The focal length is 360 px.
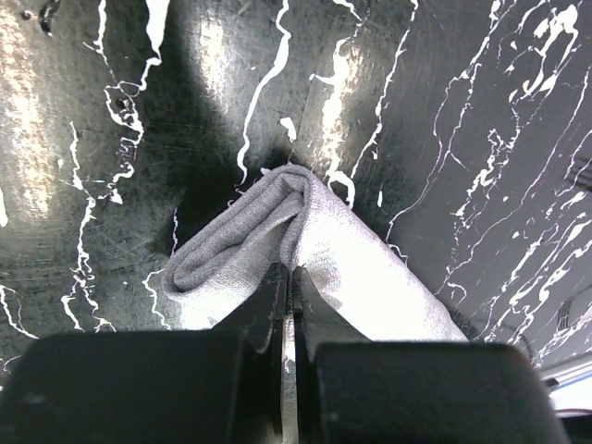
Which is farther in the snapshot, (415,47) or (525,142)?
(525,142)

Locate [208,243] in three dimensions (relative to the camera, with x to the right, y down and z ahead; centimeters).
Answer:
(-3.8, 0.8, 15.5)

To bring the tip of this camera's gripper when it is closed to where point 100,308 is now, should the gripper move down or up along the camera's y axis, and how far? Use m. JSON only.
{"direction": "down", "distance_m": 0.019}

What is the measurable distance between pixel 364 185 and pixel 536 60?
0.10 meters

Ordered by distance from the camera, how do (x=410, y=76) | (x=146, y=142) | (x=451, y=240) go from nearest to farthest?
(x=146, y=142), (x=410, y=76), (x=451, y=240)

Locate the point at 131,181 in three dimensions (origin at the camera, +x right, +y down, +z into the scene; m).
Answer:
(-0.063, -0.017, 0.137)

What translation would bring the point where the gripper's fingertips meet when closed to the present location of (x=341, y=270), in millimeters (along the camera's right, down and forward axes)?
(23, 2, 20)

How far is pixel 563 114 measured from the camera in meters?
0.21

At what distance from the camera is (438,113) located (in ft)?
0.57

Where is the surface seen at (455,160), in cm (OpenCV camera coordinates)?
(8.7, -3.6, 19.7)

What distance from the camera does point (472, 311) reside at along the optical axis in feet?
1.04

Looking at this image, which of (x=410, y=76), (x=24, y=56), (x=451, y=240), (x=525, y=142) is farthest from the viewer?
(x=451, y=240)

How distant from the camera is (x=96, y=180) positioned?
13.2cm

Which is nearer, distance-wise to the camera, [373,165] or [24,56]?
[24,56]

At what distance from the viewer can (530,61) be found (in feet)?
0.58

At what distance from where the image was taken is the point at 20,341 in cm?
3.2

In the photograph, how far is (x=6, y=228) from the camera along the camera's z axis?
12.9 cm

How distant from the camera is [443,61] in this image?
0.516ft

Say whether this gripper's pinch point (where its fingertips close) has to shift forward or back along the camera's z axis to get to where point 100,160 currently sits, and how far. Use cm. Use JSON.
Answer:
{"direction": "back", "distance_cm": 2.1}

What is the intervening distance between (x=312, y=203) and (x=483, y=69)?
10.8cm

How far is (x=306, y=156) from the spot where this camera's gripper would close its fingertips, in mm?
51

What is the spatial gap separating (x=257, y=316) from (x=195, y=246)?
0.08 meters

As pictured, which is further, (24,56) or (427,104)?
(427,104)

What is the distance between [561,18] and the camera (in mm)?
167

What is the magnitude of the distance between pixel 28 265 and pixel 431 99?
0.19 meters

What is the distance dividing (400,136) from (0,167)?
0.523ft

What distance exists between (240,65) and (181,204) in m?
0.06
